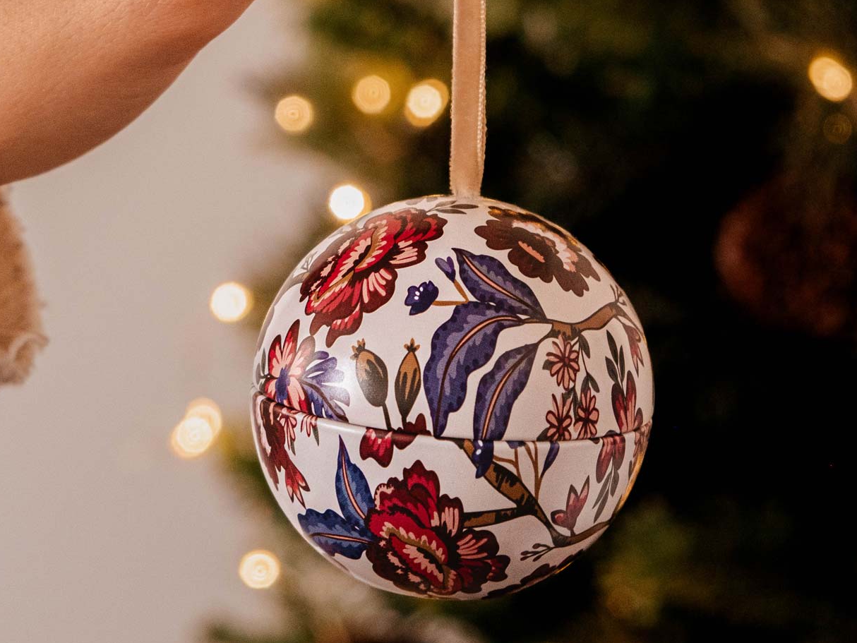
The z-distance from the camera to the point at <583, 320> is 31.3 centimeters.
The beige velvet ribbon sits 33.4 centimeters from the camera.
Between the round bauble at <452, 397> and the beige velvet ribbon at <469, 27>, the distance is 7.6 centimeters.
Along the camera's viewing axis, the round bauble is 30.3 centimeters out.
The point at <495, 337> is at a depth of 30.5 centimeters.
The range from the camera to the point at <295, 332> is 32.1 centimeters.
